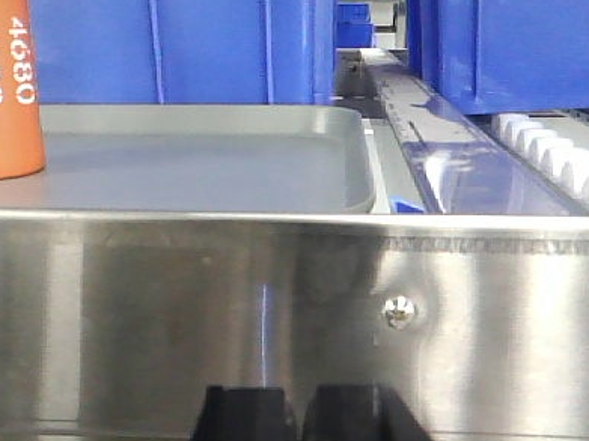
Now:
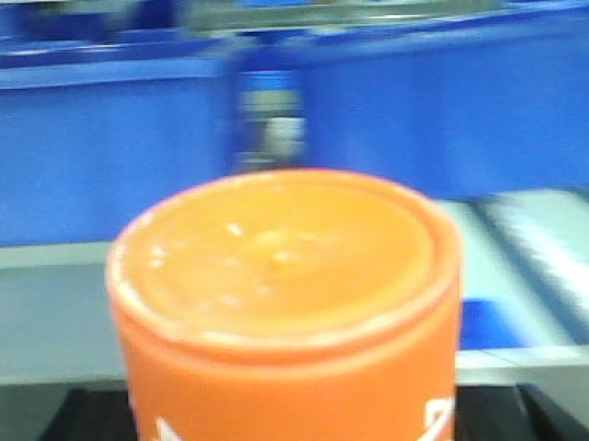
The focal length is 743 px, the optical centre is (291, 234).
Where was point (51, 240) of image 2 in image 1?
[74, 97]
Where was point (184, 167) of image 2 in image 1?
out of view
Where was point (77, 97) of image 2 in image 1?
out of view
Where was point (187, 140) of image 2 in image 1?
out of view
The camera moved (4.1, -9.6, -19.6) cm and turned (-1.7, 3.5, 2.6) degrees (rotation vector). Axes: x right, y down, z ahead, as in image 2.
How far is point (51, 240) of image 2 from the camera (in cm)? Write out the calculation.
Same point in image 1: (74, 97)
Lens distortion: small
With the camera's turn undone = (74, 97) rotated by (1.7, -3.5, -2.6) degrees = (16, 82)
Shift in y = 82 − 240 = -158 px
Pixels from centre = 82 − 234 = -152 px
Depth = (focal length × move down − pixels from centre × move ahead) / shift = (743 × (-9.6) − (-152) × (-19.6)) / (-158) = (-7132.8 − 2979.2) / (-158) = -10112 / (-158) = 64.0 cm
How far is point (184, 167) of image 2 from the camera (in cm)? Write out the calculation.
Same point in image 1: out of view, so can't triangulate
Estimated depth ≈ 62.2 cm
